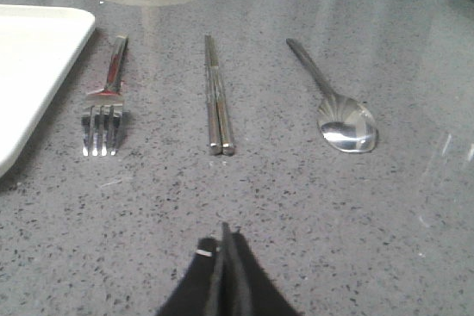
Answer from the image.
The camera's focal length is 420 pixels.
How far ahead along the tool axis is the spoon from the TCP?
[A] 165 millimeters
[B] 247 millimeters
A
Would the gripper still be short of the fork after advancing 200 millimeters in the direction it points?
[A] No
[B] Yes
A
Left or right of the claw is the fork?
[A] right
[B] left
B
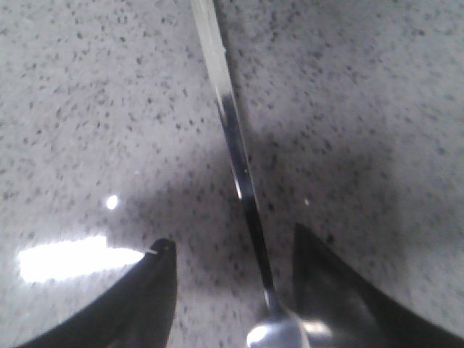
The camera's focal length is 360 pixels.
How far ahead along the tool axis is the spoon from the TCP?
15 millimeters.
Left or right of the claw is the spoon?
[A] left
[B] right
B
